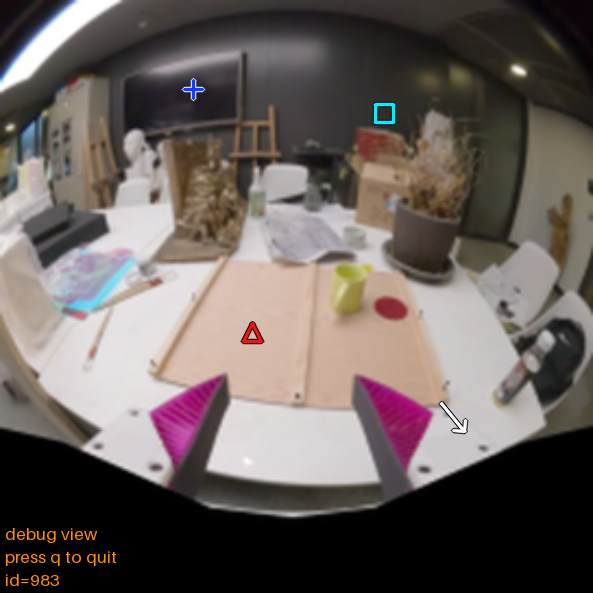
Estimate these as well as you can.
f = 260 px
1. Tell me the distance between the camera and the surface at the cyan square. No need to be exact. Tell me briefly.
I'd estimate 213 cm.
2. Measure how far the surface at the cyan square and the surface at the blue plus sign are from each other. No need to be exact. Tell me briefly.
roughly 206 cm
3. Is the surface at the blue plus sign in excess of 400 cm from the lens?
No
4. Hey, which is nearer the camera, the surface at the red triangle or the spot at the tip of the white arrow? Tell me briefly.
The spot at the tip of the white arrow.
